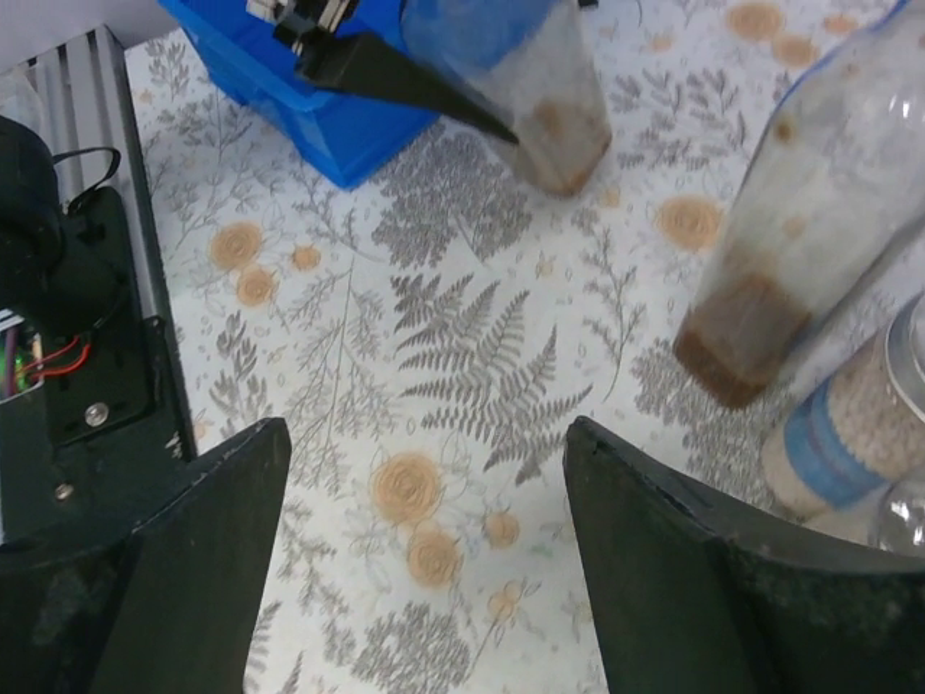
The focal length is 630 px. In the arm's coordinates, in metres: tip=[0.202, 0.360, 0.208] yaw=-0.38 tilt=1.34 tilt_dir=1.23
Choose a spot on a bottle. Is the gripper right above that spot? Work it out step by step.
Bottle: at (899, 116)
Where the gripper would land: (491, 557)
Offset right in the picture ≈ 0.131 m
Offset up in the picture ≈ 0.084 m
Picture right, in the arm's axes = (cos(yaw), sin(yaw)) = (cos(-0.38), sin(-0.38)) = (0.929, -0.371)
Picture up, in the arm's axes = (-sin(yaw), cos(yaw)) = (0.371, 0.929)
Move = offset right × picture right + offset up × picture up = 0.131 × (0.929, -0.371) + 0.084 × (0.371, 0.929) = (0.153, 0.029) m
Target = tip + move = (0.202, 0.360) + (0.153, 0.029) = (0.355, 0.389) m
Distance to move = √(0.153² + 0.029²) = 0.156 m
Lined up (within 0.02 m)? 0.156 ≥ 0.02, so no
